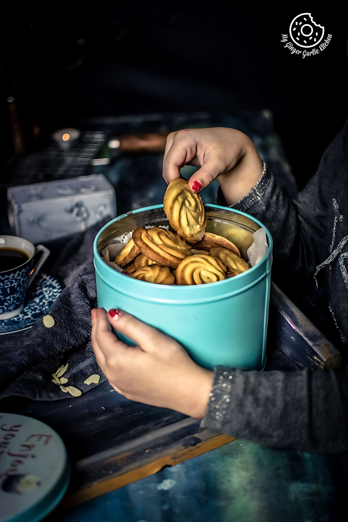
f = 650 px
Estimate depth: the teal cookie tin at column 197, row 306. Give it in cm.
It's about 56 cm away.
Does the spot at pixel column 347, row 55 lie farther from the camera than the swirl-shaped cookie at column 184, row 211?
yes
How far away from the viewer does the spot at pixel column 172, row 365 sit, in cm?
57 cm from the camera.
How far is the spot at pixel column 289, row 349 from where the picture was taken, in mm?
677 mm, roughly.
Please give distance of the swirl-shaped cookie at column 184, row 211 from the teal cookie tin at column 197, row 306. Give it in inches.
Roughly 5 in.
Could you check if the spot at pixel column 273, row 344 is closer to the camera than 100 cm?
yes
